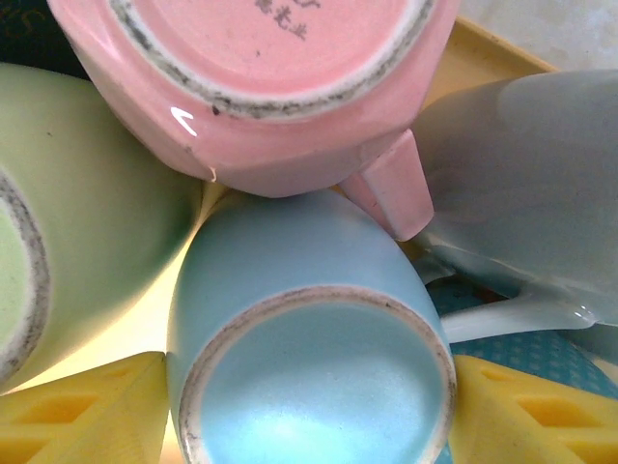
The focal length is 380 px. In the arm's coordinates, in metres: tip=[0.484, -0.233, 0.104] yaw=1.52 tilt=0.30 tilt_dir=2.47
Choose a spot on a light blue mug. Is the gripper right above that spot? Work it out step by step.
Light blue mug: at (309, 387)
Spot straight below the gripper: (305, 373)
Error right in the picture ≈ -0.003 m
Error up in the picture ≈ 0.010 m (measured in the arm's xy plane; from this camera angle, the point appears below the landing spot)
Picture right, in the arm's axes = (cos(yaw), sin(yaw)) = (cos(1.52), sin(1.52)) = (0.051, 0.999)
Picture up, in the arm's axes = (-sin(yaw), cos(yaw)) = (-0.999, 0.051)
Move = error right × picture right + error up × picture up = -0.003 × (0.051, 0.999) + 0.010 × (-0.999, 0.051) = (-0.010, -0.002) m
New position = tip + move = (0.484, -0.233) + (-0.010, -0.002) = (0.474, -0.235) m
Length of the move = √((-0.010)² + (-0.002)²) = 0.010 m
Lined up (within 0.02 m)? 0.010 < 0.02, so yes
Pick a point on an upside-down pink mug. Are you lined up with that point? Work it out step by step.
Upside-down pink mug: at (270, 78)
Spot straight below the gripper: (305, 373)
Error right in the picture ≈ -0.010 m
Error up in the picture ≈ 0.064 m
Picture right, in the arm's axes = (cos(yaw), sin(yaw)) = (cos(1.52), sin(1.52)) = (0.051, 0.999)
Picture up, in the arm's axes = (-sin(yaw), cos(yaw)) = (-0.999, 0.051)
Move = error right × picture right + error up × picture up = -0.010 × (0.051, 0.999) + 0.064 × (-0.999, 0.051) = (-0.064, -0.007) m
New position = tip + move = (0.484, -0.233) + (-0.064, -0.007) = (0.420, -0.240) m
Length of the move = √((-0.064)² + (-0.007)²) = 0.064 m
Lined up (within 0.02 m)? 0.064 ≥ 0.02, so no
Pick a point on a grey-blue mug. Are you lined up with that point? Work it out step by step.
Grey-blue mug: at (530, 194)
Spot straight below the gripper: (305, 373)
Error right in the picture ≈ 0.059 m
Error up in the picture ≈ 0.043 m
Picture right, in the arm's axes = (cos(yaw), sin(yaw)) = (cos(1.52), sin(1.52)) = (0.051, 0.999)
Picture up, in the arm's axes = (-sin(yaw), cos(yaw)) = (-0.999, 0.051)
Move = error right × picture right + error up × picture up = 0.059 × (0.051, 0.999) + 0.043 × (-0.999, 0.051) = (-0.040, 0.061) m
New position = tip + move = (0.484, -0.233) + (-0.040, 0.061) = (0.444, -0.172) m
Length of the move = √((-0.040)² + 0.061²) = 0.073 m
Lined up (within 0.02 m)? 0.073 ≥ 0.02, so no
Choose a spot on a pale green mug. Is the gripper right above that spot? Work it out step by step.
Pale green mug: at (87, 242)
Spot straight below the gripper: (305, 373)
Error right in the picture ≈ -0.043 m
Error up in the picture ≈ 0.037 m
Picture right, in the arm's axes = (cos(yaw), sin(yaw)) = (cos(1.52), sin(1.52)) = (0.051, 0.999)
Picture up, in the arm's axes = (-sin(yaw), cos(yaw)) = (-0.999, 0.051)
Move = error right × picture right + error up × picture up = -0.043 × (0.051, 0.999) + 0.037 × (-0.999, 0.051) = (-0.039, -0.041) m
New position = tip + move = (0.484, -0.233) + (-0.039, -0.041) = (0.445, -0.274) m
Length of the move = √((-0.039)² + (-0.041)²) = 0.057 m
Lined up (within 0.02 m)? 0.057 ≥ 0.02, so no
